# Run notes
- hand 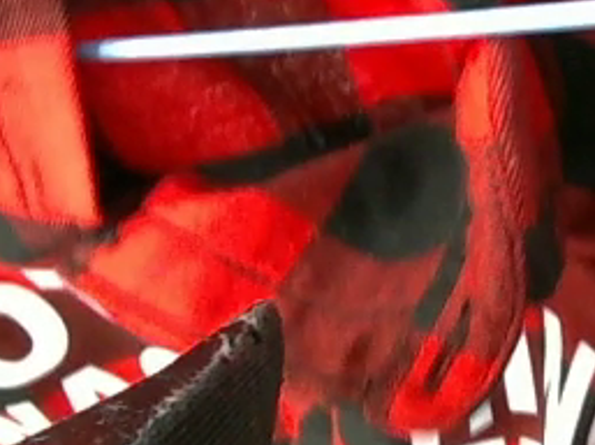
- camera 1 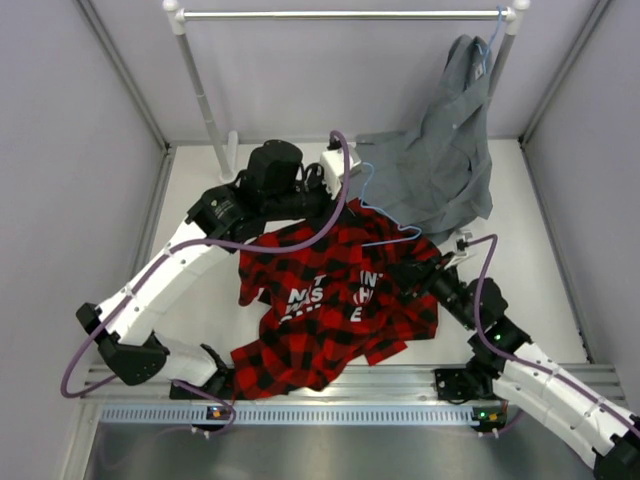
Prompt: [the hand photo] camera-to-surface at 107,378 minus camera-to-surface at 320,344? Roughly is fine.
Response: ~5 inches

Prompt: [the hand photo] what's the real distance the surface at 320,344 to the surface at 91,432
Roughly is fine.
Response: ~3 inches

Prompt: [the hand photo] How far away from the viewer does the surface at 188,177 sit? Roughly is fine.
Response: ~7 inches

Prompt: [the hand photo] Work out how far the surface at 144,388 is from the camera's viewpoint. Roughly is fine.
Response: ~4 inches

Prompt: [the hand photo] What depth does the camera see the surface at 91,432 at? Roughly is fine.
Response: ~4 inches

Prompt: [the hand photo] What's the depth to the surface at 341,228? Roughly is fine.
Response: ~7 inches

